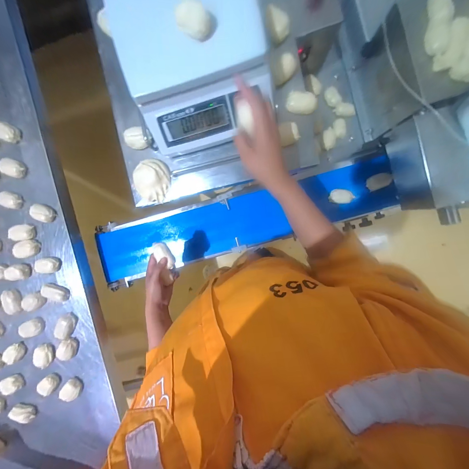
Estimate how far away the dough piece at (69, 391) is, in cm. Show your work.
Endpoints: (79, 379), (63, 401)
Real size ≈ 7.8 cm
Size in pixels = √((79 − 63)² + (401 − 379)²) = 27 px
Focal length ≈ 220 px
Distance = focal length × real size / size in pixels = 220 × 7.8 / 27 = 63.6 cm
